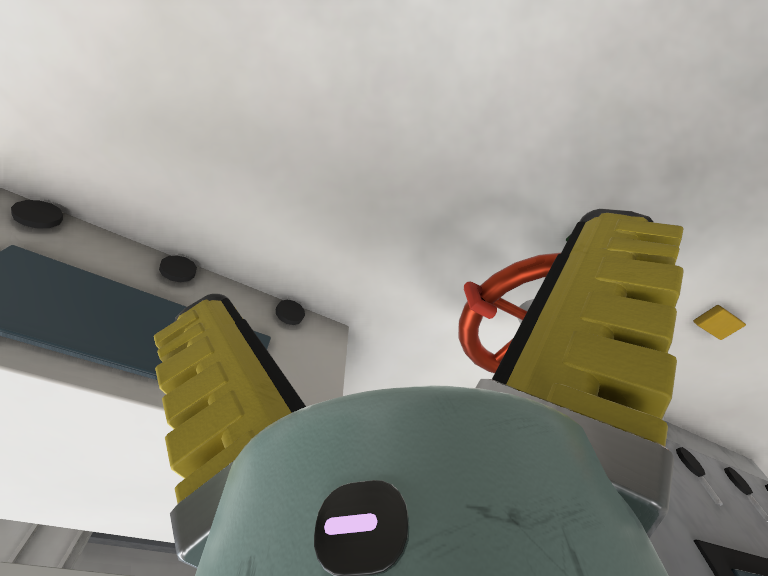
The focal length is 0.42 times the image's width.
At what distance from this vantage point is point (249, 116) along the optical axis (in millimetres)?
257

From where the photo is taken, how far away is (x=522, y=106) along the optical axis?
0.257 metres

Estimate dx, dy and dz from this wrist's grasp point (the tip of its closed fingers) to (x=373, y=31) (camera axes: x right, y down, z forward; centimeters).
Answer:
(-1.2, -17.3, 10.9)

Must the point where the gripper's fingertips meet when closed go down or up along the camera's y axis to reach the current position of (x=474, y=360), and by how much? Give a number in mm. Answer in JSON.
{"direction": "down", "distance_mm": 59}

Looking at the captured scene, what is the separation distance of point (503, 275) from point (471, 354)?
0.076 metres

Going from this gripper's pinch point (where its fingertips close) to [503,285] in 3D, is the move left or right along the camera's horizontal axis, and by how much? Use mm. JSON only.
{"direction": "right", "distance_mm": 77}

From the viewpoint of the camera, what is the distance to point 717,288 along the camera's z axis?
1.213 feet

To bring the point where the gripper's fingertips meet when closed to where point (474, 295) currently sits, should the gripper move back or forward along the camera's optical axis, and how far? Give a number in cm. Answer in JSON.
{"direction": "forward", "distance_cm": 11.1}

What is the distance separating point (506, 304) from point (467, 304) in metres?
0.028

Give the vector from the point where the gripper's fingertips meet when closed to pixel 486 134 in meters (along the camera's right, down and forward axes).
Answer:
(0.076, -0.122, 0.150)

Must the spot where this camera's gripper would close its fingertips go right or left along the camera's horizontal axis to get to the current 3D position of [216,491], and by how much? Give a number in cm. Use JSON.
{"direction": "left", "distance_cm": 3.3}

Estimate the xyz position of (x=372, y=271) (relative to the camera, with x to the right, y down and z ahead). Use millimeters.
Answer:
(-12, -17, 347)

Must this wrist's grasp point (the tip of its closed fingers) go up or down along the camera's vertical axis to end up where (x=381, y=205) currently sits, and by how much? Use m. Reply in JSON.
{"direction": "up", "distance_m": 0.075}

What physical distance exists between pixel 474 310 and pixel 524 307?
64 mm

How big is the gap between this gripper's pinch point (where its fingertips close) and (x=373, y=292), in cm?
24.6

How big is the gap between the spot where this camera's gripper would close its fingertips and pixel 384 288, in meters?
0.243

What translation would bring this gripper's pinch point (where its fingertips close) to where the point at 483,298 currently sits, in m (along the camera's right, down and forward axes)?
(0.065, 0.006, 0.121)

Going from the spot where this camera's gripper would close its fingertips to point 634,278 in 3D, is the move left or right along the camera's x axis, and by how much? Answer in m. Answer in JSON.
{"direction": "right", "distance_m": 0.049}

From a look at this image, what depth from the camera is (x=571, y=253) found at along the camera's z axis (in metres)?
0.088

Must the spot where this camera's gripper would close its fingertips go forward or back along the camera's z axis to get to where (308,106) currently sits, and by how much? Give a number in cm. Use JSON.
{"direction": "forward", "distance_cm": 13.6}
